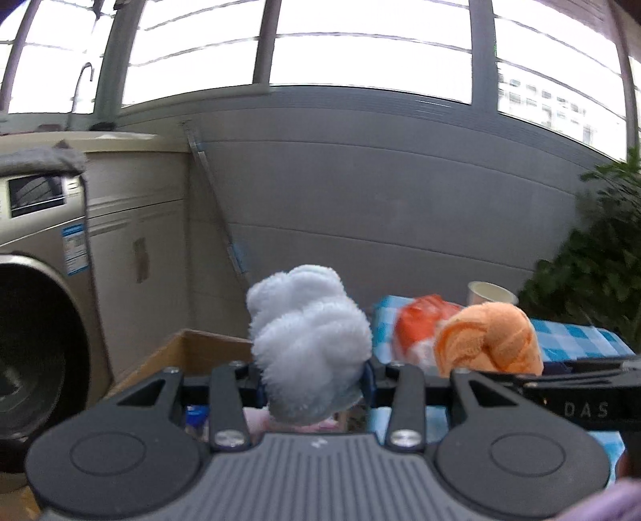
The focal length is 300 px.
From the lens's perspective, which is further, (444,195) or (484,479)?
(444,195)

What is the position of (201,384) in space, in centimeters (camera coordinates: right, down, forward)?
(-4.1, 3.6, 9.4)

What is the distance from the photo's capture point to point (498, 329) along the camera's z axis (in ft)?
0.58

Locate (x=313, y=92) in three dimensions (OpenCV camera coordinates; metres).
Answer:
(-0.018, -0.587, 0.804)

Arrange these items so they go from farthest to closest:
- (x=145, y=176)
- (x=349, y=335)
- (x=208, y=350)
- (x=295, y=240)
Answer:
(x=295, y=240), (x=145, y=176), (x=208, y=350), (x=349, y=335)

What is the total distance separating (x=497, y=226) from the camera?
0.81 metres

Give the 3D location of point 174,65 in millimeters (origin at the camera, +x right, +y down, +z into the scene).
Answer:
(-589, -873, 878)

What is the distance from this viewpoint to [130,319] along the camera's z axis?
30.43 inches

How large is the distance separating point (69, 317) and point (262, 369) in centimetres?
60.2

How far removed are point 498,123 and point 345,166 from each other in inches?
20.40

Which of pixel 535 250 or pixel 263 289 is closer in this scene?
pixel 263 289

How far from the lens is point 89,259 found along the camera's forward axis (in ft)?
1.70

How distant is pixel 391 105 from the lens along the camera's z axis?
77.1 cm

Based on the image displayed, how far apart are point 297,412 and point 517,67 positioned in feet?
3.83

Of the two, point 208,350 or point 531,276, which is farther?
point 531,276

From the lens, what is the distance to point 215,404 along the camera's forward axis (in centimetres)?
7.5

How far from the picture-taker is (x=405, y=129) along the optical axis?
78.5 cm

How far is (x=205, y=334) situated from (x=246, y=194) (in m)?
0.71

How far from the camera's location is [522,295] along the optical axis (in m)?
0.83

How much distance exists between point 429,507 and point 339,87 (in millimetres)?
981

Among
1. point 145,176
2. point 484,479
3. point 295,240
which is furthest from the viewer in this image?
point 295,240

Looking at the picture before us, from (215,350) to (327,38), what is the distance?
39.27 inches

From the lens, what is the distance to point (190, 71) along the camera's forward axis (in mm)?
878
